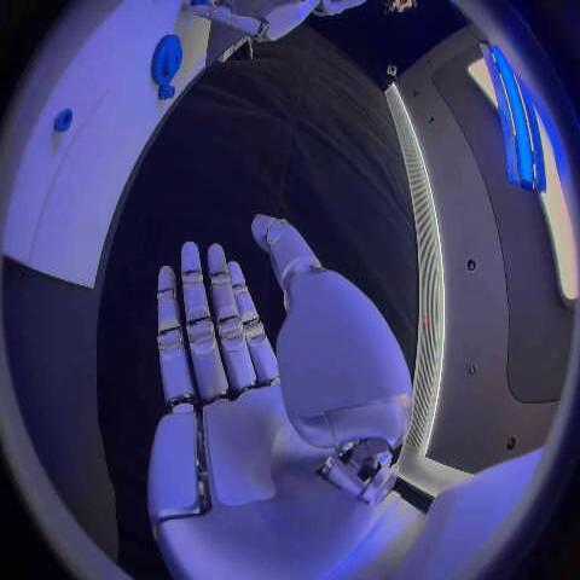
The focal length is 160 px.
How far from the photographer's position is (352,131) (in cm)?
99.5

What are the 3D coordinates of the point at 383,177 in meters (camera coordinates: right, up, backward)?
(0.835, 0.778, -1.141)

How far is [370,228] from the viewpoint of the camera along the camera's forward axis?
97.7 cm

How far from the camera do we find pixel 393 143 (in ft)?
4.436

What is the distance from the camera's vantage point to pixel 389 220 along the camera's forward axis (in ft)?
3.648

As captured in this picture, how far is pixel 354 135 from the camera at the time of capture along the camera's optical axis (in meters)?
1.004

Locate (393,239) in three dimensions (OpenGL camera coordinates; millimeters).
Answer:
(840, 313, -1110)

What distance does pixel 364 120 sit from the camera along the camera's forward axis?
1115 mm

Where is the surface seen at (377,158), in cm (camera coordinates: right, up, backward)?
(79.5, 91.9, -113.2)

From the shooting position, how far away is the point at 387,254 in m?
1.050

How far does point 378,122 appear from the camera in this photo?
1269mm

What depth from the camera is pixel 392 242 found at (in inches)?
43.20
